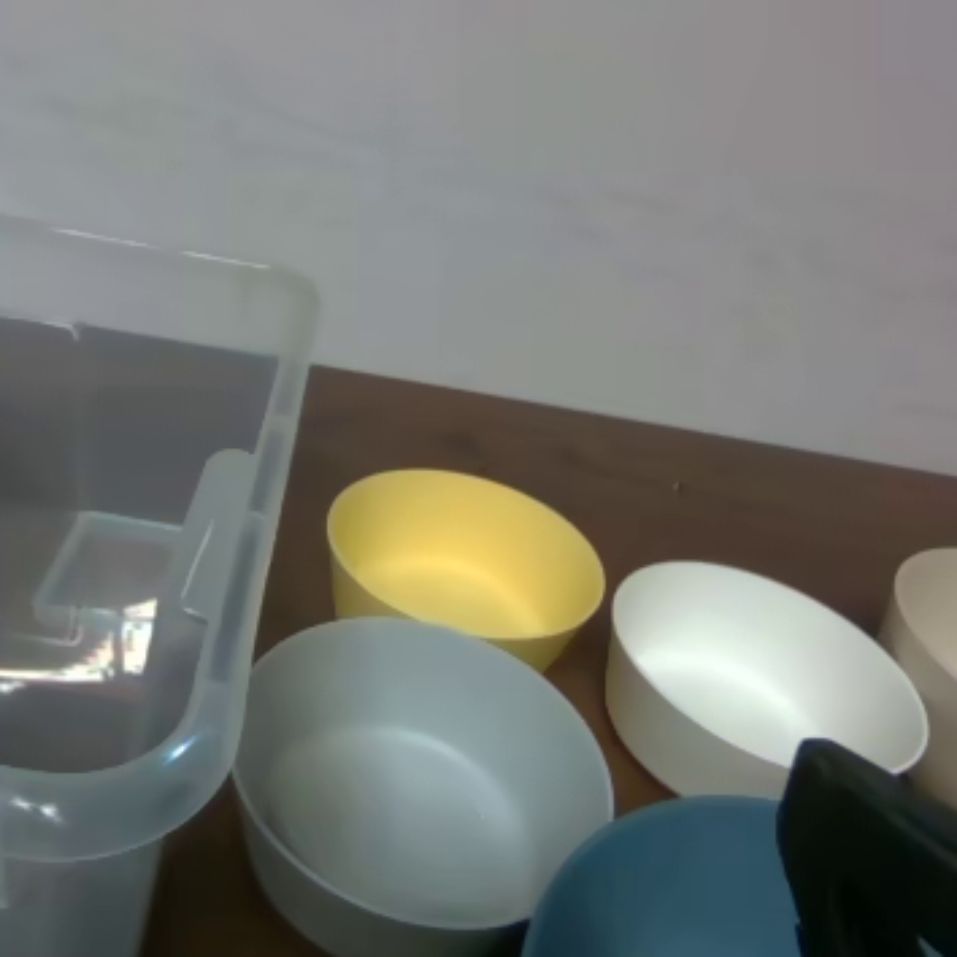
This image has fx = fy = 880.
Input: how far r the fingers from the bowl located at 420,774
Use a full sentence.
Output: The separation between the fingertips and the bowl located at 420,774 measures 23 centimetres.
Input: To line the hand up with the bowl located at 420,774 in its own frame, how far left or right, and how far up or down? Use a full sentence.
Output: To center the bowl located at 420,774 on the tool axis, the gripper moves 2 centimetres right and 15 centimetres down.
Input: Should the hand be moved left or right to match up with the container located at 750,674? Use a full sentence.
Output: To bring the tool in line with the container located at 750,674, nudge it right.
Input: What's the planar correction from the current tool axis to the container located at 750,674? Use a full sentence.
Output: The sideways and vertical offset from the gripper's axis to the container located at 750,674 is 17 centimetres right and 16 centimetres down.
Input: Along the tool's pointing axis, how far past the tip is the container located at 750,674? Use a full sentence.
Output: In the gripper's forward direction, the gap from the tips to the container located at 750,674 measures 24 centimetres.
